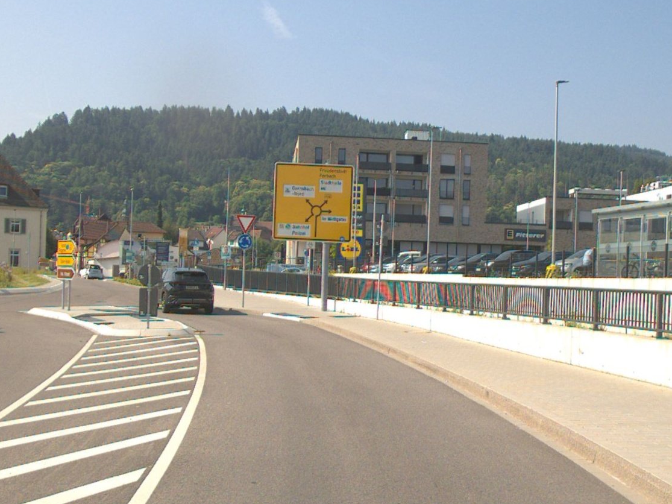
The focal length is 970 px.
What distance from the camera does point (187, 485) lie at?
7379mm

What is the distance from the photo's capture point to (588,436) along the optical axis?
930 centimetres

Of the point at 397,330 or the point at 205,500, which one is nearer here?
the point at 205,500

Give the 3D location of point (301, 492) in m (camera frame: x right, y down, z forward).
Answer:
(-0.26, 1.70, 7.16)

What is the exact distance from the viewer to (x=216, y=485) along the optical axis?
24.4 feet

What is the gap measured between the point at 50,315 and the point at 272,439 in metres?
25.7

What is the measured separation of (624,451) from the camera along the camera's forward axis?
8490 mm

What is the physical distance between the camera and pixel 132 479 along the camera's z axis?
7.59 metres

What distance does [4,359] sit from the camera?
1900 cm

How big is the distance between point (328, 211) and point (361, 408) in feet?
87.0

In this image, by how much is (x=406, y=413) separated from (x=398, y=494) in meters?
4.72

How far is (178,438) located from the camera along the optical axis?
9586 millimetres

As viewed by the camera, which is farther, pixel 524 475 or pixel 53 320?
pixel 53 320

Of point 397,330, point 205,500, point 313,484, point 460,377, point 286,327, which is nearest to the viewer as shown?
point 205,500

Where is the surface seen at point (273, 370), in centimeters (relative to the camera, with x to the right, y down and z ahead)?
(-110, 199, 1708)

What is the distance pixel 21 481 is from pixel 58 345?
50.1 ft

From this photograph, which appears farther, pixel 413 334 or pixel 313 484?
pixel 413 334

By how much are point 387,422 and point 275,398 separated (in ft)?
8.14

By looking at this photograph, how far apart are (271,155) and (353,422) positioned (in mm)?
27956

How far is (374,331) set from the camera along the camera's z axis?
25.9 metres

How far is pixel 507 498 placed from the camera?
7069mm

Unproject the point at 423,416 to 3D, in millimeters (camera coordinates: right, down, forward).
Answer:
(1044, 1869, 11525)

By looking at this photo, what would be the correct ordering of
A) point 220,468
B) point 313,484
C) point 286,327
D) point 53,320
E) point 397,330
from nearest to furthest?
point 313,484 < point 220,468 < point 397,330 < point 286,327 < point 53,320
